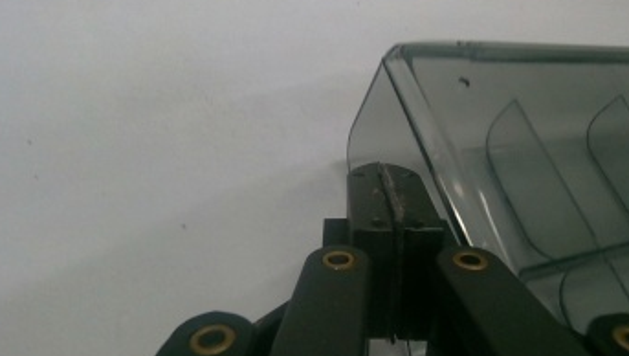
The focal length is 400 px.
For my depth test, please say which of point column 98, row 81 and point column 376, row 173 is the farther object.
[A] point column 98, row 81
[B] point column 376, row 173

[A]

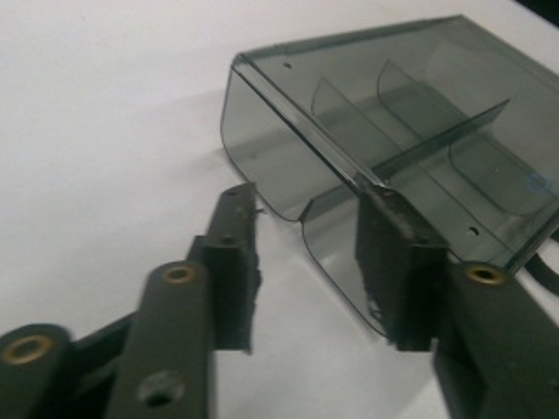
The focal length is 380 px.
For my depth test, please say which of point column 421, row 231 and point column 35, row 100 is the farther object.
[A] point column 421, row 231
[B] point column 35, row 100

[B]

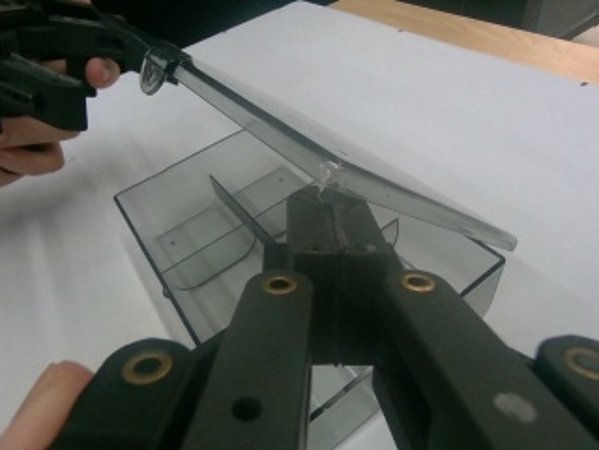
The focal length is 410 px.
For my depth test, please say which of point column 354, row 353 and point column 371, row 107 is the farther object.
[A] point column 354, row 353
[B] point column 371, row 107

[B]

